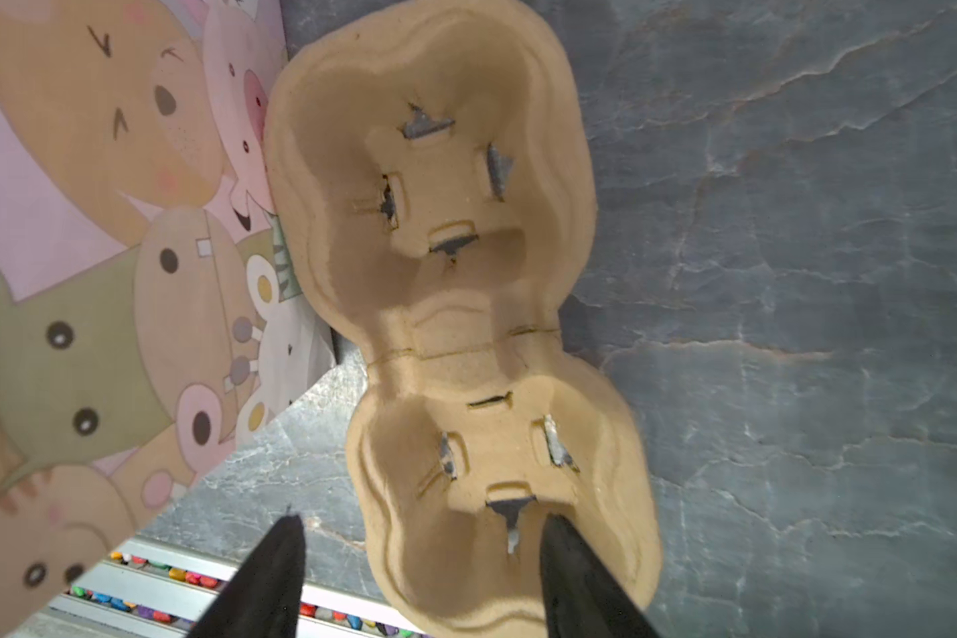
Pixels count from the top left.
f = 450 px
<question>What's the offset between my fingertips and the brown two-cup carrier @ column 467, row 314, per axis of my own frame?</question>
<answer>Right: 0.6 inches; up: 0.5 inches; forward: 2.8 inches</answer>
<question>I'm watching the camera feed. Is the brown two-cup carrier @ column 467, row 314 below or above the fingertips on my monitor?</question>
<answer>Above</answer>
